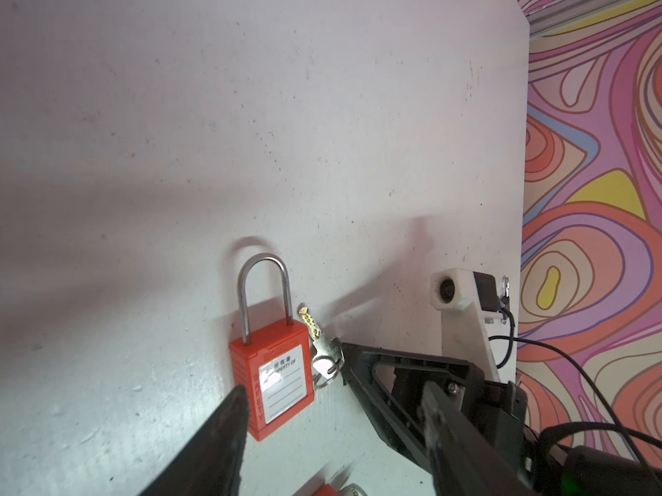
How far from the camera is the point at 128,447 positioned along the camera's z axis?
0.12 metres

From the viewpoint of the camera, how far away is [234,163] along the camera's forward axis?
0.14 m

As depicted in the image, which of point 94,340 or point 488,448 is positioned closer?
point 488,448

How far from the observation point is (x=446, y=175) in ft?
1.03

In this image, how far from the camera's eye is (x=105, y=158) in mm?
107

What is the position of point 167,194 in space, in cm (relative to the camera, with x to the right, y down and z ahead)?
(-7.2, -2.2, 12.2)

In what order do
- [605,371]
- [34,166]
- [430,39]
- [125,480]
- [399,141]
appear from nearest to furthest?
[34,166]
[125,480]
[399,141]
[430,39]
[605,371]

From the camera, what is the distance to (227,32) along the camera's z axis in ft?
0.44

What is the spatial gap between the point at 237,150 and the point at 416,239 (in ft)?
0.64

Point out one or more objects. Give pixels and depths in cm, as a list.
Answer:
- key (316, 337): 18.9 cm
- orange padlock (274, 382): 14.6 cm

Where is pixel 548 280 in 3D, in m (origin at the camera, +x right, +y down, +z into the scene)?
(0.482, 0.066, 0.610)

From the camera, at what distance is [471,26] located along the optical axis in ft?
1.11

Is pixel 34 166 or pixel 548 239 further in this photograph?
pixel 548 239

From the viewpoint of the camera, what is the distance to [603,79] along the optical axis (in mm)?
512

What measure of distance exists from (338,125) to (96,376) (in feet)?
0.59

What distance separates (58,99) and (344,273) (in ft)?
0.54

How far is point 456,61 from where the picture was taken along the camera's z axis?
1.028 feet

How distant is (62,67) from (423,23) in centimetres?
28.1
